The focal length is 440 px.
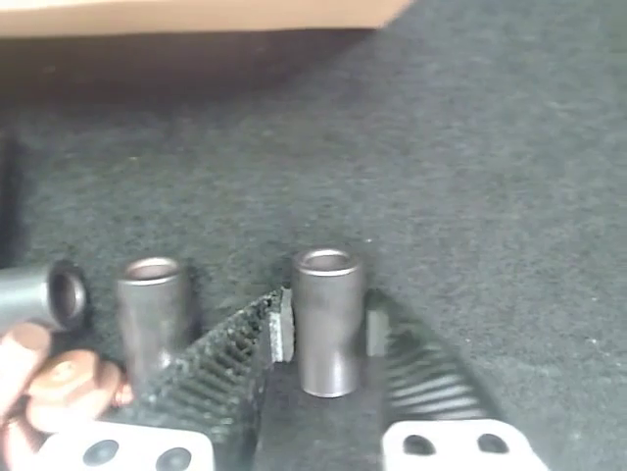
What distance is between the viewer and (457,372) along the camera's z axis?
3.71 inches

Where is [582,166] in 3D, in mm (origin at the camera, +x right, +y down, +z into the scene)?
(68, -16, 112)

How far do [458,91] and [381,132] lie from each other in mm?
20

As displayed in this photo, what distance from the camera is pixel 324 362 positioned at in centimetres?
11.7

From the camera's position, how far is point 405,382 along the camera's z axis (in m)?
0.093

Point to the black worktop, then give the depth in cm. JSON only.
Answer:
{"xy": [491, 195], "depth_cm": 11.6}

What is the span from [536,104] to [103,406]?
0.469ft

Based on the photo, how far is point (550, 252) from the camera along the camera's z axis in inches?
4.71

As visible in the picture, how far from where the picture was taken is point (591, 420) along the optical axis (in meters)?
0.135

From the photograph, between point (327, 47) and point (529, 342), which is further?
point (529, 342)

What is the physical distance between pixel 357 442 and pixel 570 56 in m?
0.123

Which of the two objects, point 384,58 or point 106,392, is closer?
point 384,58

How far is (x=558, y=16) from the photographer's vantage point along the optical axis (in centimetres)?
10.1

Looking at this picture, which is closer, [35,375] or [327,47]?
[327,47]

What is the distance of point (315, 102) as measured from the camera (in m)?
0.111

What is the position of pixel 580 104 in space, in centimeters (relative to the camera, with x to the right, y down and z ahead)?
(6.5, -3.0, 10.7)

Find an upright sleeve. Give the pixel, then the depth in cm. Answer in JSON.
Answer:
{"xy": [328, 339], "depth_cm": 11.4}

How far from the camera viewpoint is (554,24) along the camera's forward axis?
0.102m

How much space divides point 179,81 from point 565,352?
0.424 feet
